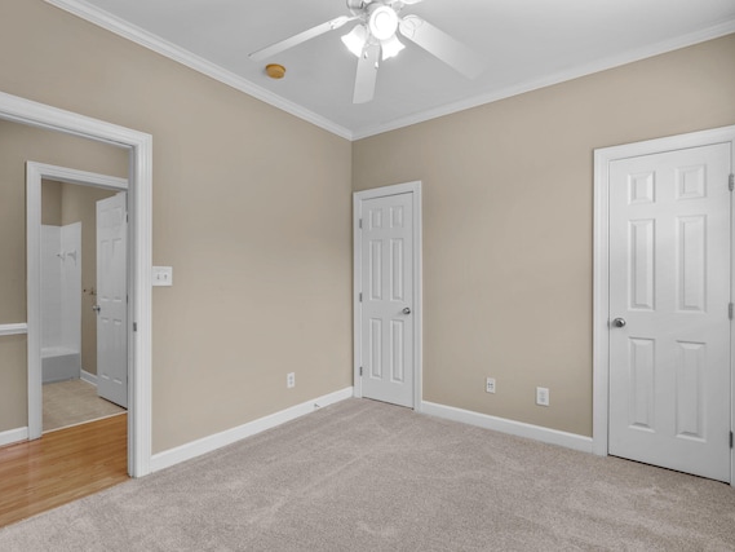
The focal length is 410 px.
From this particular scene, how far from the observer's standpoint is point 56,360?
4614mm

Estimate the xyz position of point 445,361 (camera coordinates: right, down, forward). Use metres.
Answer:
(0.67, 0.74, 3.60)

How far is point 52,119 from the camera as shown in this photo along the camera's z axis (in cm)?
212

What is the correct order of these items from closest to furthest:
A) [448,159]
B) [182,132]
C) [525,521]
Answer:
[525,521] → [182,132] → [448,159]

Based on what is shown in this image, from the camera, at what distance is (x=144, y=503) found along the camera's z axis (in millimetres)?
2196

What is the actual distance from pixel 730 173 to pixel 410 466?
2.60 meters

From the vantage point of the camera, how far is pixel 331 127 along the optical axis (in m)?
3.95

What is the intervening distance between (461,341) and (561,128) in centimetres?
181

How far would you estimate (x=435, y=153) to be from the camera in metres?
3.64

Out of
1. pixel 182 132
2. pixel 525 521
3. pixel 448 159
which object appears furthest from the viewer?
pixel 448 159

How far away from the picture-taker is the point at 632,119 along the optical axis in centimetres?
275

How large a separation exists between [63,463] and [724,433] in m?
4.13

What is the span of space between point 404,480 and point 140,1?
10.2 ft

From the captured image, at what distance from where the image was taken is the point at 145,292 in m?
2.51

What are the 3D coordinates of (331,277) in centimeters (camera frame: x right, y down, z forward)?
(-35, 1, 399)

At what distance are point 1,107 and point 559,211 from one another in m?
3.36

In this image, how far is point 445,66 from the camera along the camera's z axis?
288cm

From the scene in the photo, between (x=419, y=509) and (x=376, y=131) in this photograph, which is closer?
(x=419, y=509)

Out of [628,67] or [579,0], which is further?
[628,67]

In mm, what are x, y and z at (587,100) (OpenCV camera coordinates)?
(1541, -1235, 2918)

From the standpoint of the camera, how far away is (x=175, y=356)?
270 centimetres

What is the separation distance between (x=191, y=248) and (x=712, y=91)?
3416 millimetres
